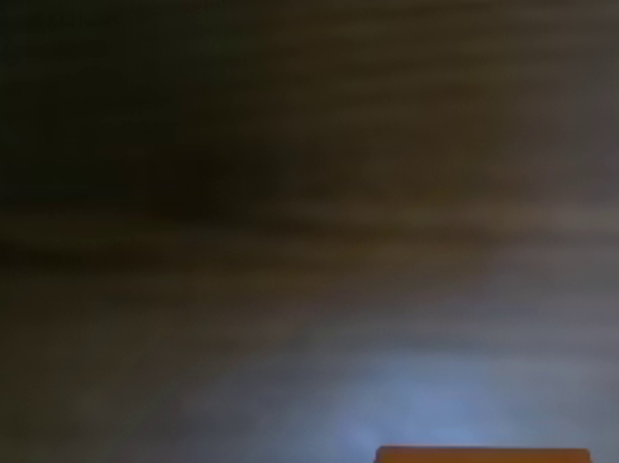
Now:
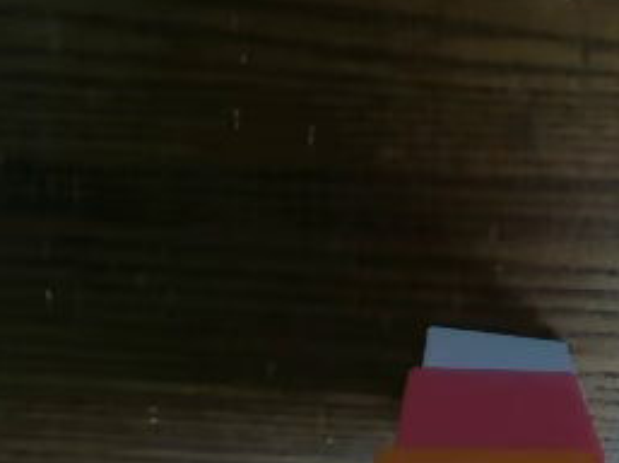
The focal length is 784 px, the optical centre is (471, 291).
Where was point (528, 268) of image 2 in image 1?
out of view
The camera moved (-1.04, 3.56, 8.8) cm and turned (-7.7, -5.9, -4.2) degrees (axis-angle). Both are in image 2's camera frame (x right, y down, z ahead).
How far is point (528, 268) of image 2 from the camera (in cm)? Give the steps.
Match in image 1: out of view, so can't triangulate
Depth: about 14.3 cm
